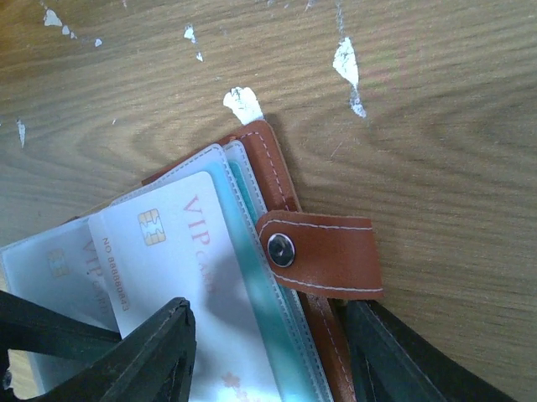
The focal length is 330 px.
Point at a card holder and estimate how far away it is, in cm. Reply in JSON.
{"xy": [334, 265], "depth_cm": 8.5}
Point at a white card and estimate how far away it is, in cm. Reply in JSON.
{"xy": [163, 242], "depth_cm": 11.1}
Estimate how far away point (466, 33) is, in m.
0.08
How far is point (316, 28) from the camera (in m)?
0.10
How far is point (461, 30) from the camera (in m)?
0.08
